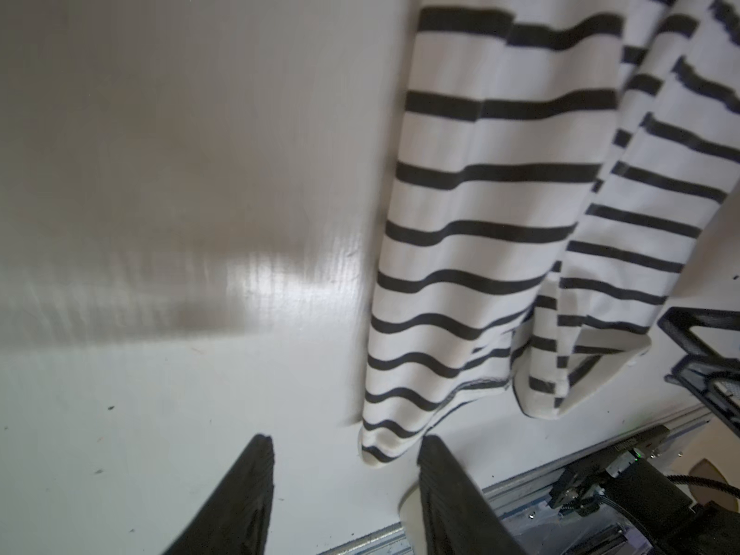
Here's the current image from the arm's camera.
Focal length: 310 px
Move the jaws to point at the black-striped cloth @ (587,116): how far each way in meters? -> right by 0.071, up by 0.086
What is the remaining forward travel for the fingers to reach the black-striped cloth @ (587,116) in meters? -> 0.039
